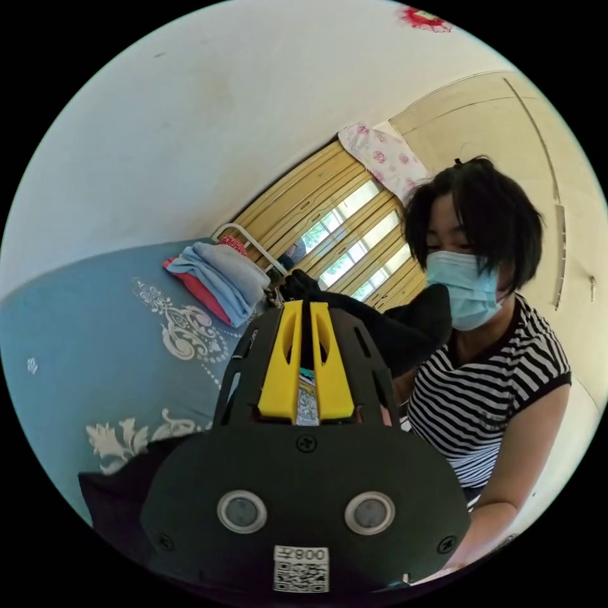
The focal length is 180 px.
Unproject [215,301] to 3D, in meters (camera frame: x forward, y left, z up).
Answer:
(0.626, 0.345, 0.027)

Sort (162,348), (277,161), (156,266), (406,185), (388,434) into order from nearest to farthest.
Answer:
(388,434) < (162,348) < (156,266) < (277,161) < (406,185)

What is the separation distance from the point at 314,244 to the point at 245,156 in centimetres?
101.8

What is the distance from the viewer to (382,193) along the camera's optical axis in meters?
1.465

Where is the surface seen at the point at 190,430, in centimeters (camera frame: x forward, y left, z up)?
(26.5, 23.6, -25.1)

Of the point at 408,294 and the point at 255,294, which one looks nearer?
the point at 255,294

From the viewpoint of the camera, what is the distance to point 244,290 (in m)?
0.660

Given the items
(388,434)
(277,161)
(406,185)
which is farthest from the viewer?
(406,185)

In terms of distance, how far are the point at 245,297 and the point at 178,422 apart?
49.4cm

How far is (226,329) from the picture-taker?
66.8cm

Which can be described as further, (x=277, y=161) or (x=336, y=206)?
(x=336, y=206)

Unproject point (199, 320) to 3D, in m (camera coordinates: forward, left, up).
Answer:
(0.559, 0.377, -0.044)

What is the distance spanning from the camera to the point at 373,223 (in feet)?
5.153

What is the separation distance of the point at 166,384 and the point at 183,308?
30.7 cm

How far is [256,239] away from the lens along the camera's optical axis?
4.785 ft

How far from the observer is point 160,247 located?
620 millimetres

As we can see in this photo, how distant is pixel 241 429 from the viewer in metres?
0.049

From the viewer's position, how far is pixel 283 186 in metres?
1.345

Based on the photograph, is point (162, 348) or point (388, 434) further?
point (162, 348)

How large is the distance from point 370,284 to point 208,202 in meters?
1.691

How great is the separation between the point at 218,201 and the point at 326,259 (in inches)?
42.58

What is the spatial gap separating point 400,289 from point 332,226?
1.074 meters

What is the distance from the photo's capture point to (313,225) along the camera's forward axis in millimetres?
1484
